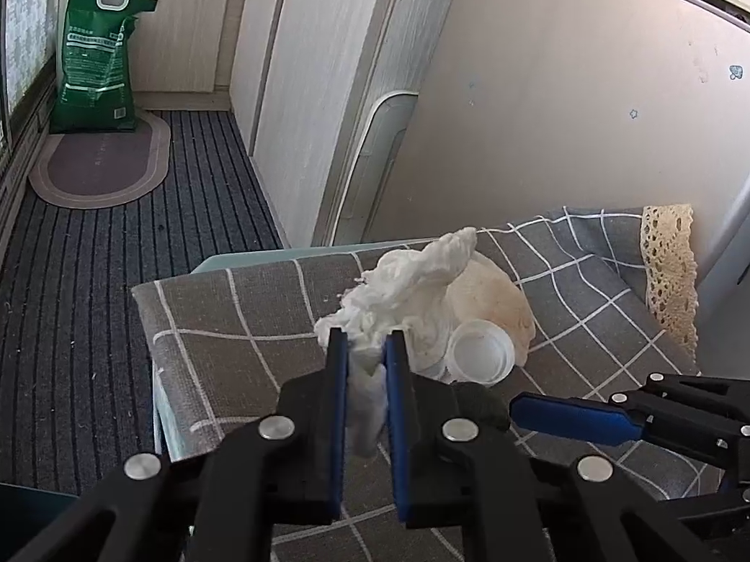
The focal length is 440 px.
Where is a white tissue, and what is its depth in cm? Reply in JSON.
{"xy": [403, 291], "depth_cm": 13.4}
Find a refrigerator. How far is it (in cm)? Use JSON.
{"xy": [659, 8], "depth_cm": 24.9}
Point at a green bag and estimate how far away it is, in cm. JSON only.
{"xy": [95, 96], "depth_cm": 101.3}
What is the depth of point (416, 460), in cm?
7.4
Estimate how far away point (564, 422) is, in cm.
16.0
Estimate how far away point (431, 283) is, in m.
0.140
